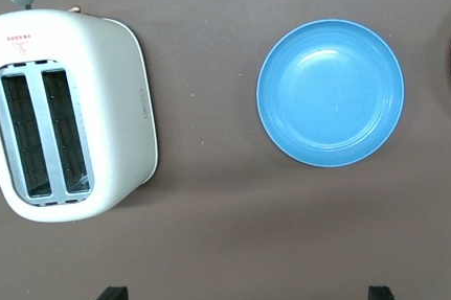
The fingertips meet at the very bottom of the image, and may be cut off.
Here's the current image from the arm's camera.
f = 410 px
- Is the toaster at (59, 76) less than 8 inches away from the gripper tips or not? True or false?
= false
